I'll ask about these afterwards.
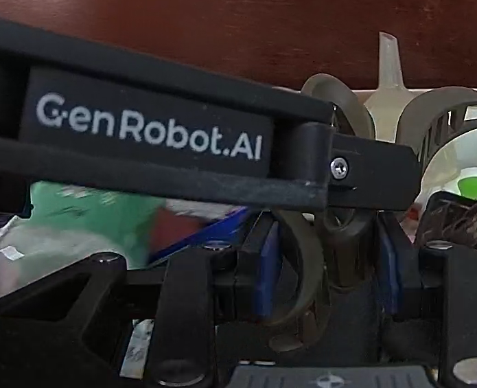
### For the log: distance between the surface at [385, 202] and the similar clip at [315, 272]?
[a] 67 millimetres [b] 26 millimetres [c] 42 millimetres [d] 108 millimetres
[b] 26 millimetres

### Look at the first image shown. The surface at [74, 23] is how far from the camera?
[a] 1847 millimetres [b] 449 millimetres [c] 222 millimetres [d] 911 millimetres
[b] 449 millimetres

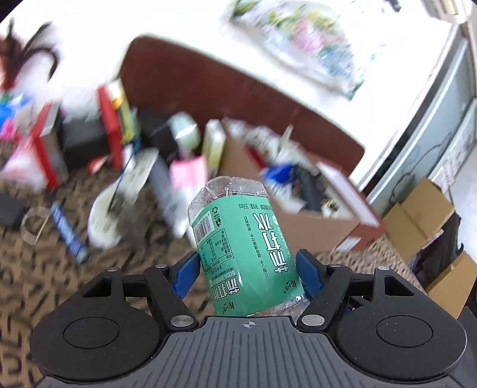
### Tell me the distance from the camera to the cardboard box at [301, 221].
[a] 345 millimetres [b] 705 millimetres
[a] 345 millimetres

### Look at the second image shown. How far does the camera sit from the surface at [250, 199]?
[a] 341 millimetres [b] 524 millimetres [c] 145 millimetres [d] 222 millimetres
[c] 145 millimetres

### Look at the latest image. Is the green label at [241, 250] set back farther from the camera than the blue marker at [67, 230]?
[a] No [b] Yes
[a] No

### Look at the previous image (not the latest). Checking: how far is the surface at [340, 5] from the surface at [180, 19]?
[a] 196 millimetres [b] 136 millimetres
[b] 136 millimetres

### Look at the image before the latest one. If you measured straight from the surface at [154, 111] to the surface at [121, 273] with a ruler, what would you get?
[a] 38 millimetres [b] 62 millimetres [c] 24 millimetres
[a] 38 millimetres

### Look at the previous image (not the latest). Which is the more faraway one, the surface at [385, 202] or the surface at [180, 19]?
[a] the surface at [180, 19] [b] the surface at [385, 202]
[a] the surface at [180, 19]

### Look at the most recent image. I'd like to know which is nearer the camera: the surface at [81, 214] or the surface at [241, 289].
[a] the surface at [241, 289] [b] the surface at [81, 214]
[a] the surface at [241, 289]

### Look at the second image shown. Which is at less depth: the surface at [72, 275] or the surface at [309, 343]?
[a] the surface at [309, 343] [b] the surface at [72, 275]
[a] the surface at [309, 343]

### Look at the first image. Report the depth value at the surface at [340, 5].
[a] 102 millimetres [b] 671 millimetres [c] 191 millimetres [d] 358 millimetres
[d] 358 millimetres

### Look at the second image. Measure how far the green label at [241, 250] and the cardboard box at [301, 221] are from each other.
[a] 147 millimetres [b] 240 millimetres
[b] 240 millimetres

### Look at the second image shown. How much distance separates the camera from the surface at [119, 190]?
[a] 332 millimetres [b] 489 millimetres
[a] 332 millimetres

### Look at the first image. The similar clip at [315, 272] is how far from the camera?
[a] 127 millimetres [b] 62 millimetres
[a] 127 millimetres

